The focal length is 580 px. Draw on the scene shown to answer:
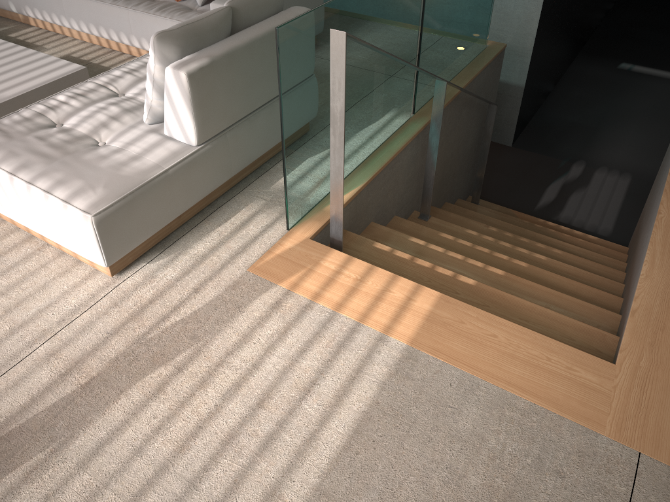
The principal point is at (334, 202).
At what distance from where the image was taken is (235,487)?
175cm

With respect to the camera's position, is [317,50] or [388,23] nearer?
[317,50]

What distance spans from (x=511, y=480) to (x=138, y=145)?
1.99m

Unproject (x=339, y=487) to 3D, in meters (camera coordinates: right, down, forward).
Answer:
(0.01, 0.87, 1.76)

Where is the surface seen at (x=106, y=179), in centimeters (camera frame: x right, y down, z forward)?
(-95, -10, 239)

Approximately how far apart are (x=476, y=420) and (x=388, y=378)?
33 centimetres

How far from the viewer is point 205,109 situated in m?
2.57

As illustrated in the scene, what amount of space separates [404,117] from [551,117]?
3.91 metres

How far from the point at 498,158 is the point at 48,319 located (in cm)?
484

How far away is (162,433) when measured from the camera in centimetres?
190

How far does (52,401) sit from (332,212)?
52.7 inches

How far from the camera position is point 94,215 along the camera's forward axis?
7.32ft

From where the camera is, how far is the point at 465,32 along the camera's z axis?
13.2ft

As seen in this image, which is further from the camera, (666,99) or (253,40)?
(666,99)

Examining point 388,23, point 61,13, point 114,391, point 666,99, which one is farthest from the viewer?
point 666,99

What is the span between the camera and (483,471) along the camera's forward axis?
1799 mm

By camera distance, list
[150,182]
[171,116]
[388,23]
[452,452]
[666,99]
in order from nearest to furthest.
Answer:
[452,452] → [150,182] → [171,116] → [388,23] → [666,99]

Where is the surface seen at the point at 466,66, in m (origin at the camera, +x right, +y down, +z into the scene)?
(0.98, -1.01, 4.29)

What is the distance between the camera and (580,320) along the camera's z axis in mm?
2739

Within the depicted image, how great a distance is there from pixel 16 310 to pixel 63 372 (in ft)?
1.40

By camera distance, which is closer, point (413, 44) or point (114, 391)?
point (114, 391)

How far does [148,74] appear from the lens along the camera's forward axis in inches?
102

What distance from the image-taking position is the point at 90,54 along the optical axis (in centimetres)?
444
